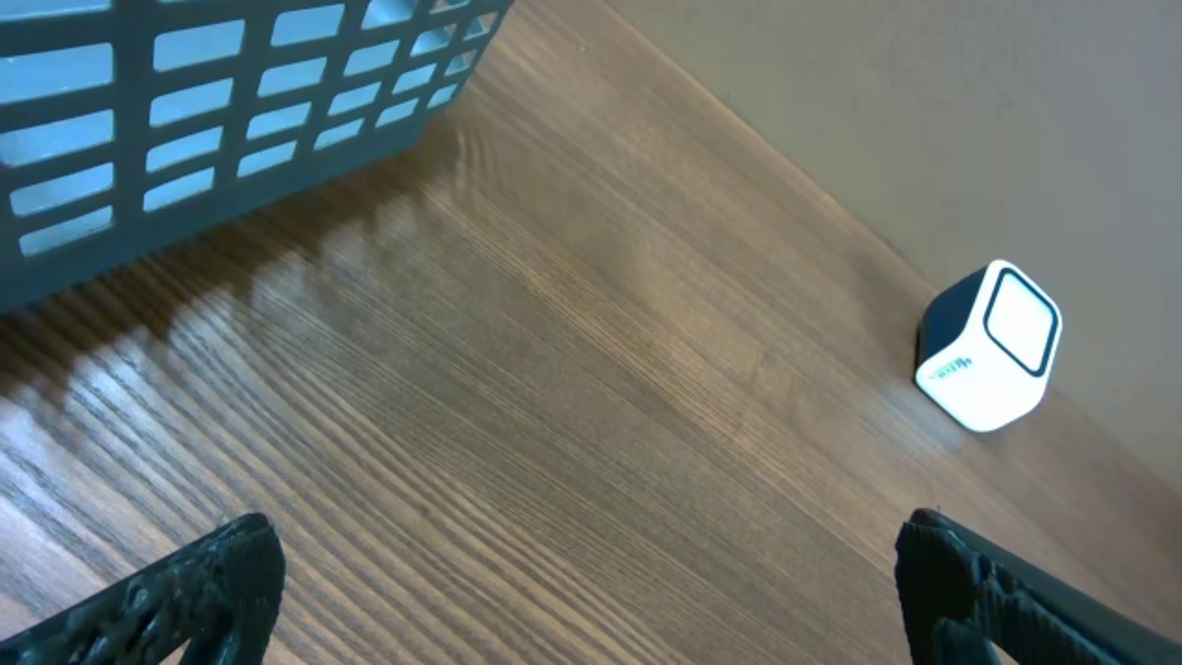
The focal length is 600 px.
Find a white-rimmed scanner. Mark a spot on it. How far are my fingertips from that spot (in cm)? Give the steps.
Where the fingertips would meet: at (587, 546), depth ≈ 9.5 cm
White-rimmed scanner: at (990, 326), depth ≈ 48.6 cm
Forward = object depth - fingertip depth = 48.6 - 9.5 = 39.1 cm
Right of the fingertips ≈ 32.6 cm
Down from the fingertips ≈ -4.0 cm
Distance = √(forward² + right² + down²) = √(39.1² + 32.6² + (-4.0)²) = 51.1 cm
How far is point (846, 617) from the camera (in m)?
0.34
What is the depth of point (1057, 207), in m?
0.55
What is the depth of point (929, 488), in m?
0.44
